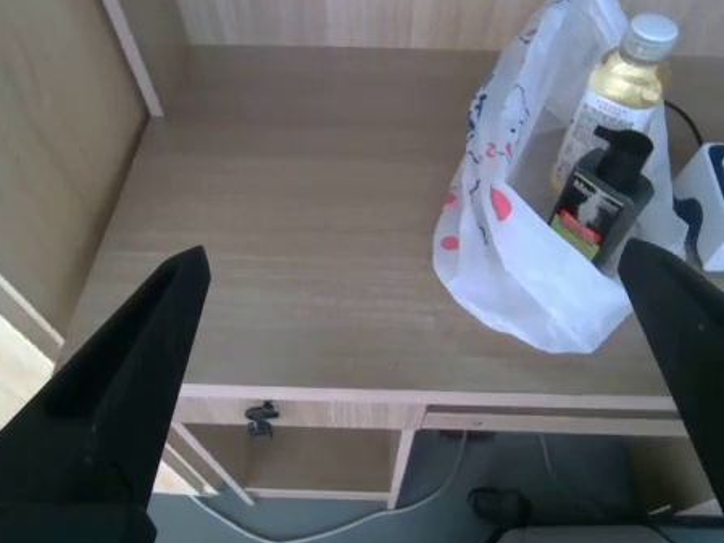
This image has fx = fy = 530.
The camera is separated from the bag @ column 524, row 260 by 16.1 in.
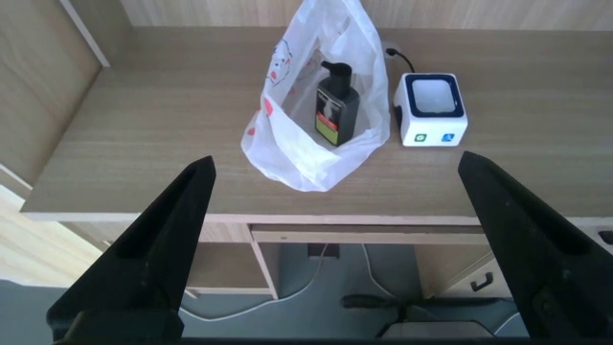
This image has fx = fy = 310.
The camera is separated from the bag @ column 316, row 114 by 19.6 in.
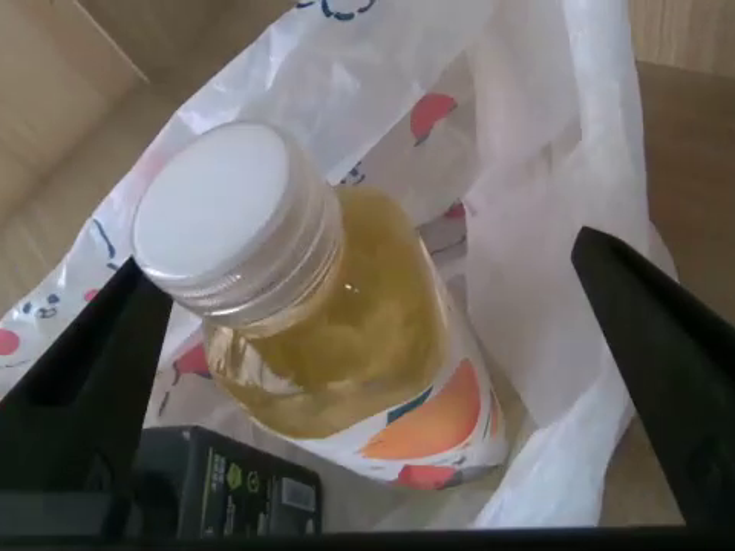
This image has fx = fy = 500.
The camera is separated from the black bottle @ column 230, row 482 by 6.7 in.
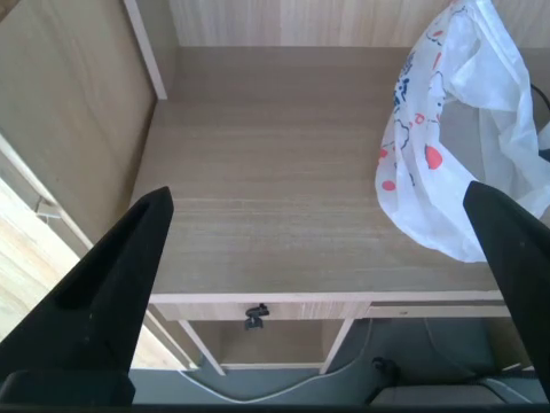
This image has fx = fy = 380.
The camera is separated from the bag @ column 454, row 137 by 21.8 in.
